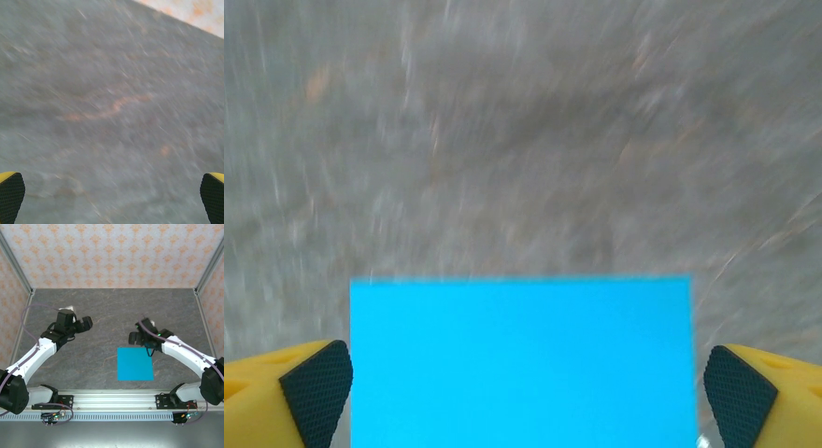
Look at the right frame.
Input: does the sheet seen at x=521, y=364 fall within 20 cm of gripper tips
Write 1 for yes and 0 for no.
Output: 1
